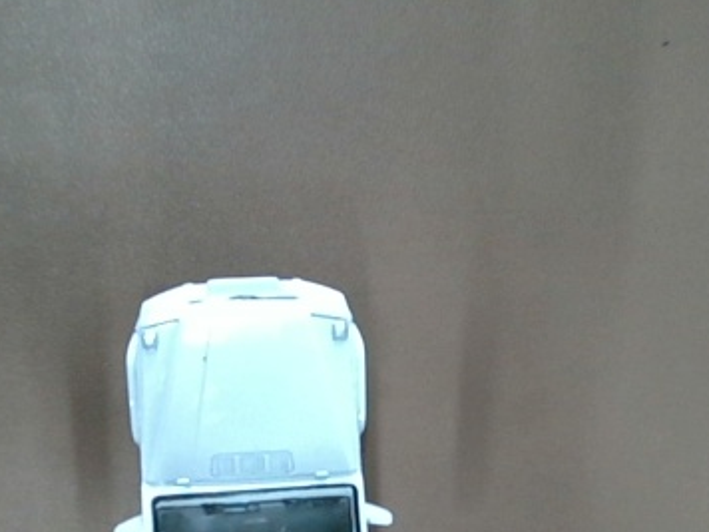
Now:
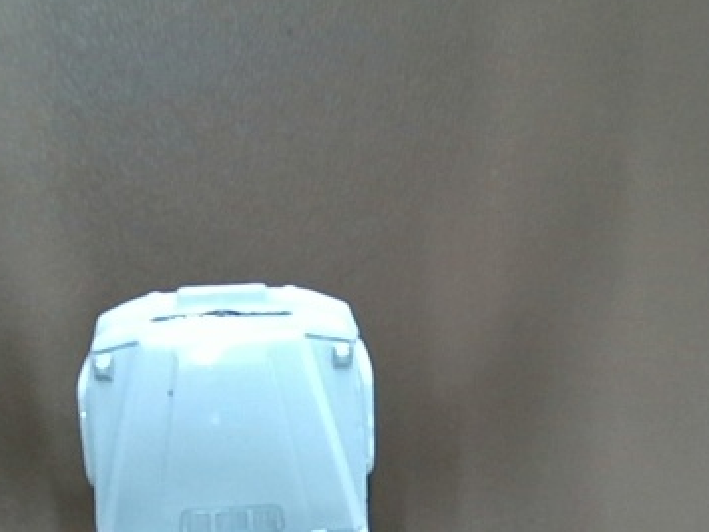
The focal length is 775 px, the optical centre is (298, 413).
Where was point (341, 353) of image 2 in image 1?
moved
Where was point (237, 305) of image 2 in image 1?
moved
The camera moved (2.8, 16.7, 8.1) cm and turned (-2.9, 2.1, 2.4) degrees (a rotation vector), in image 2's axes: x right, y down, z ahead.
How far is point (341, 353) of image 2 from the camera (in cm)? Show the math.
In image 1: it moved, so can't triangulate
Estimated depth ≈ 12.7 cm
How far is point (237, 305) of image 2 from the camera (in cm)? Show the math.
In image 1: it moved, so can't triangulate
Estimated depth ≈ 12.7 cm
